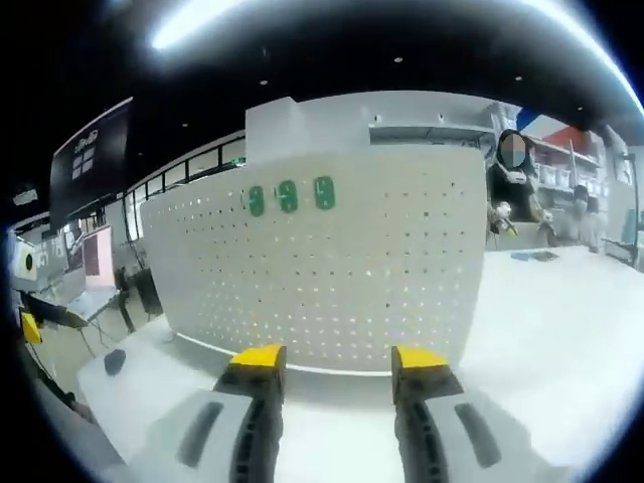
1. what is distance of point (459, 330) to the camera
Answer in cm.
28.0 cm
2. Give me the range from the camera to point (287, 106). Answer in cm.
244.4 cm
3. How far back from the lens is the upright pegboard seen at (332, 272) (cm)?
29.5 cm
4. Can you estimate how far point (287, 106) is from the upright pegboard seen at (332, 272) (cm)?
300.4 cm
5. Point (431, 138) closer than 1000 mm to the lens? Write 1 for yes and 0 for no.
0
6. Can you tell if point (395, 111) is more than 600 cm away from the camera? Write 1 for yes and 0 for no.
0
